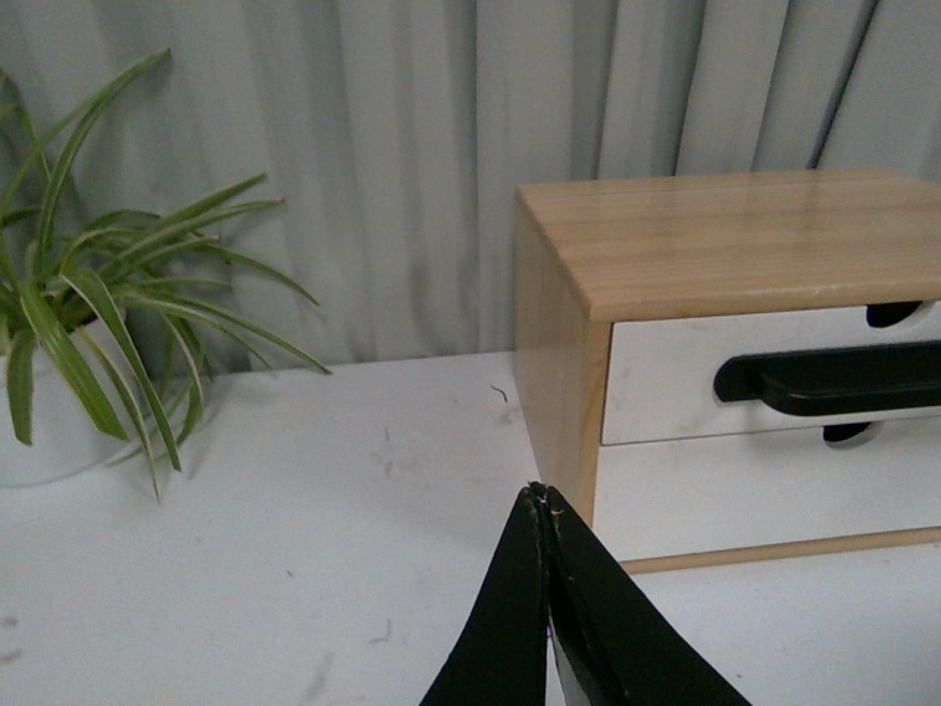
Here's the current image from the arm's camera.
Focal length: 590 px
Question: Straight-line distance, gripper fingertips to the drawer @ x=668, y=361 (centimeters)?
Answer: approx 23.9 cm

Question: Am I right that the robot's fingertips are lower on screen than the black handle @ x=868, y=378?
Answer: Yes.

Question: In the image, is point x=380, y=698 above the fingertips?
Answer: No.

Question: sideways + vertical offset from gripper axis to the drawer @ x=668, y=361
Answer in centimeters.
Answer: Move 9.9 cm to the right and 9.0 cm down.

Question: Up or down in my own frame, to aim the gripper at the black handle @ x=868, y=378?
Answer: The gripper should go down.

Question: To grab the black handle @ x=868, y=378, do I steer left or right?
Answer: Right, that's it.

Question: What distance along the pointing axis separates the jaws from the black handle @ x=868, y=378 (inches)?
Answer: 7.3 in or so.

